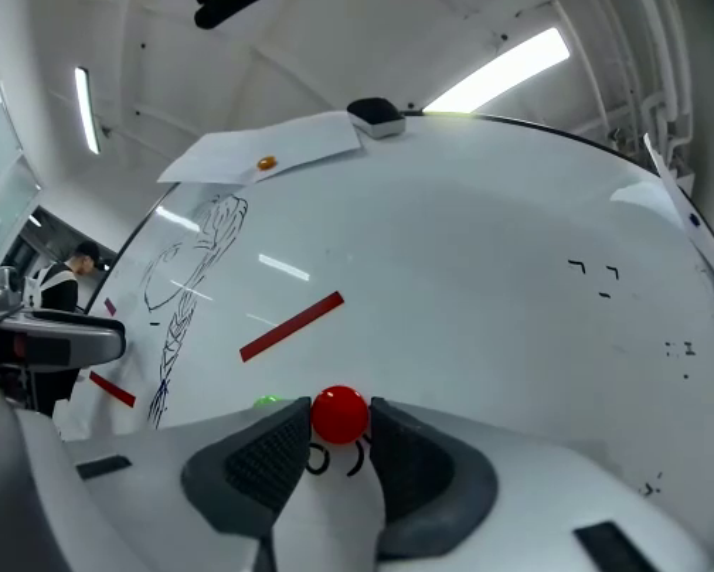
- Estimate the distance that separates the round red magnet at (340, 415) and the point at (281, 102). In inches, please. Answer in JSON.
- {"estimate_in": 110.4}
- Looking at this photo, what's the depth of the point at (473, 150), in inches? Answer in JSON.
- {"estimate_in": 8.9}
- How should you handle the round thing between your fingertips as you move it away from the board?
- Keep a firm, steady grip and pull it straight off the board so that it doesn't slip out.
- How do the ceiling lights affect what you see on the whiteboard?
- They leave bright streaks of glare reflected on its glossy surface, mostly on the left side.
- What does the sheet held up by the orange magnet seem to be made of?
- White paper
